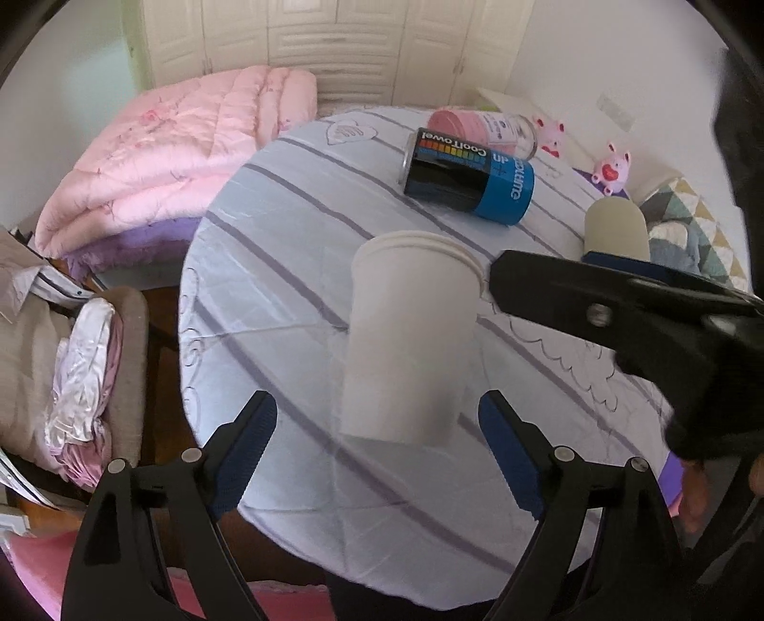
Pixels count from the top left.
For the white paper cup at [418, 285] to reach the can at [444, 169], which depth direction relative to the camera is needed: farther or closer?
farther

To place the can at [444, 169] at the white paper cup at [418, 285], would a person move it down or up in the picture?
down

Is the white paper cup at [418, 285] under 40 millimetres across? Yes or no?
no

